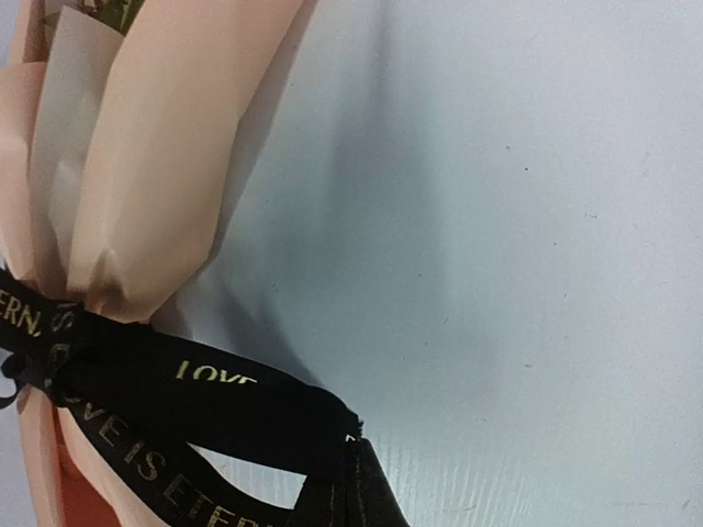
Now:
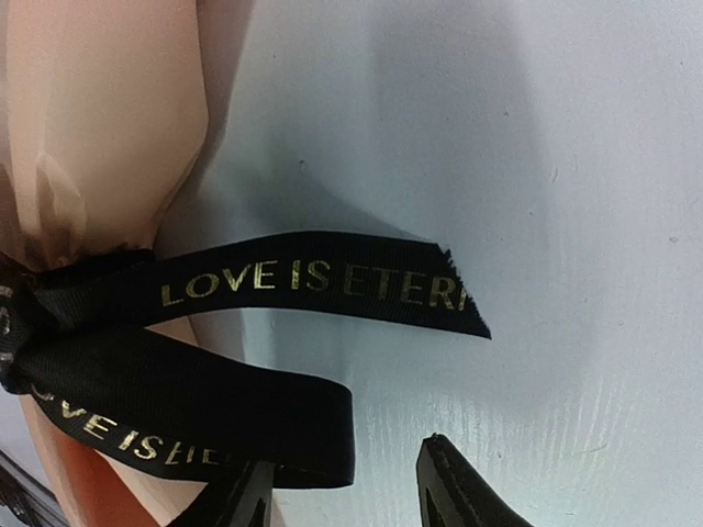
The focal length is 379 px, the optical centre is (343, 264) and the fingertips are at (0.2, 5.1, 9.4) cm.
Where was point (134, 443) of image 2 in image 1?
[139, 456]
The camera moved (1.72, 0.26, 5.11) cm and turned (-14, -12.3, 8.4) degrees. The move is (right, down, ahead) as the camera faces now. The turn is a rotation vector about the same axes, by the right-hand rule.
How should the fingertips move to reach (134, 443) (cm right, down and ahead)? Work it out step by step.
In image 1: (139, 456)
Lens distortion: large, but it has little effect on this depth
With the camera's turn undone = (139, 456) rotated by (14, 12.3, -8.4) degrees = (266, 358)
Disparity in x = 266 − 134 = 132 px
Pixels from centre = 266 − 343 = -77 px
Depth = (focal length × move right − pixels from centre × move ahead) / disparity = (379 × 1.72 − (-77) × 5.11) / 132 = (651.88 − (-393.47)) / 132 = 1045.35 / 132 = 7.9 cm
Right of the camera ≈ -5.3 cm
Down from the camera ≈ 4.5 cm
From the fingertips = (right, down, depth) − fingertips = (-5.3, 4.5, 7.9) − (0.2, 5.1, 9.4) = (-5.5, -0.6, -1.5) cm
Is that point where the fingertips would close? no
